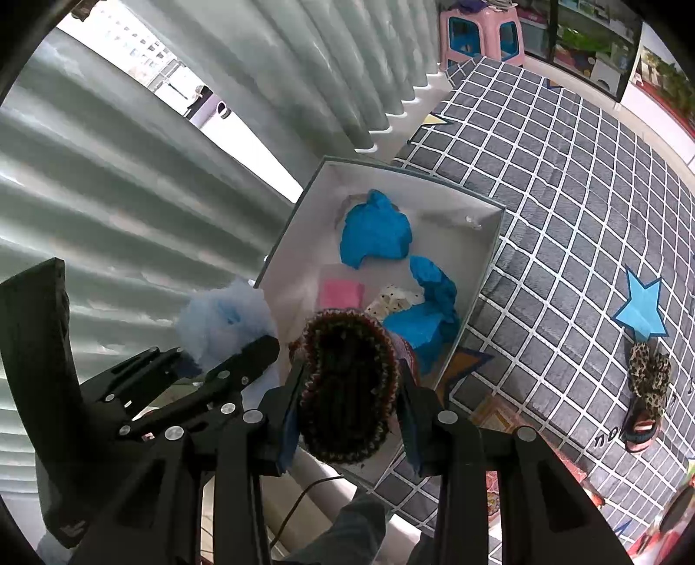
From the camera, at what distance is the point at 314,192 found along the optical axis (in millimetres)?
280

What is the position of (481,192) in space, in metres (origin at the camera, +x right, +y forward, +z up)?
(0.169, 0.298, 0.135)

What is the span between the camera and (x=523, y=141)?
0.929 feet

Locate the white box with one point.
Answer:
(489, 265)

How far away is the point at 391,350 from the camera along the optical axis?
9.1cm

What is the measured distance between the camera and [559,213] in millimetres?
257

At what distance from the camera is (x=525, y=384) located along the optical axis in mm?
245

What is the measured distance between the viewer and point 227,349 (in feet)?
0.456

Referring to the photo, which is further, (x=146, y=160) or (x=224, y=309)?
(x=146, y=160)

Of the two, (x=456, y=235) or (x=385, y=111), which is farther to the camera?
(x=385, y=111)

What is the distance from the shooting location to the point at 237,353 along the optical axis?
14.0 cm

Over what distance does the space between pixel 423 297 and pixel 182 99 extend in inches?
99.30

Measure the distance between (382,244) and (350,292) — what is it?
0.067 metres

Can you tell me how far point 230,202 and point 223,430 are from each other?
776 millimetres

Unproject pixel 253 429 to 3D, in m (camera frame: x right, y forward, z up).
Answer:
(-0.029, 0.070, -0.040)

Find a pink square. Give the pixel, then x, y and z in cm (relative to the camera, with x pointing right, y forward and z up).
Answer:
(341, 294), at (-1.1, 31.7, 0.3)

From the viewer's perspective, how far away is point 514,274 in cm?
27.0

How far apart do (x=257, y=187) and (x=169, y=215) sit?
27.8 cm

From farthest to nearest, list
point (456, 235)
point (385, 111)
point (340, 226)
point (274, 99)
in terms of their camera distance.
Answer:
1. point (385, 111)
2. point (274, 99)
3. point (340, 226)
4. point (456, 235)

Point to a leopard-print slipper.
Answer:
(647,383)

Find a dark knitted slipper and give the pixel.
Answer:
(348, 387)
